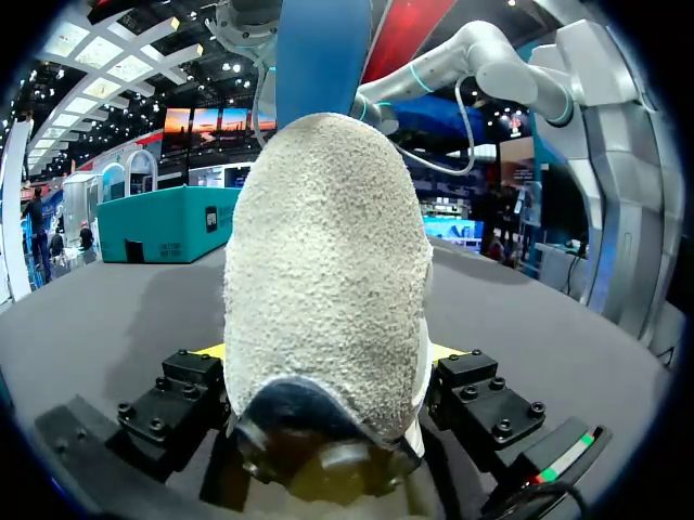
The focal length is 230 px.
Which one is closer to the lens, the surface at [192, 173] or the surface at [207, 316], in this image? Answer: The surface at [207, 316].
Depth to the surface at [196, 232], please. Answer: 0.38 m.
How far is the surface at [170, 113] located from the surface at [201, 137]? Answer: 1.28 m.
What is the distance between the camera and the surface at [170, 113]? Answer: 3.54 m.
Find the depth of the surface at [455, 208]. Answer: 2.72 m.
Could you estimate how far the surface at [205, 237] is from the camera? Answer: 0.41 m.
